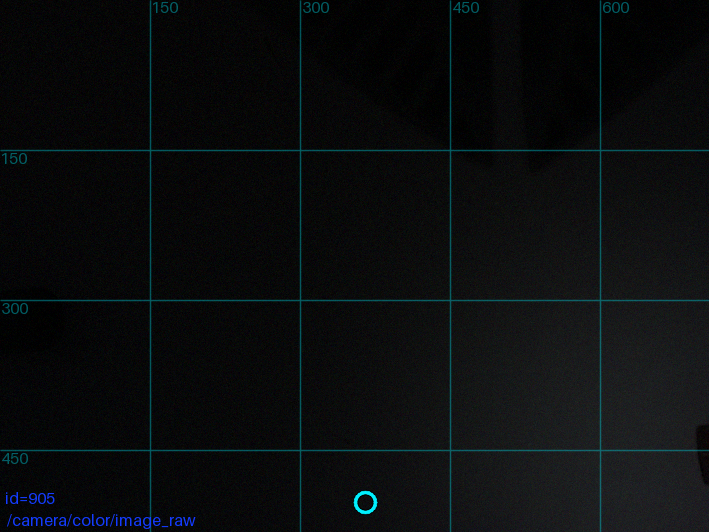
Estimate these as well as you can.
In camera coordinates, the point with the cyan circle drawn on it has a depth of 24.0 centimeters.
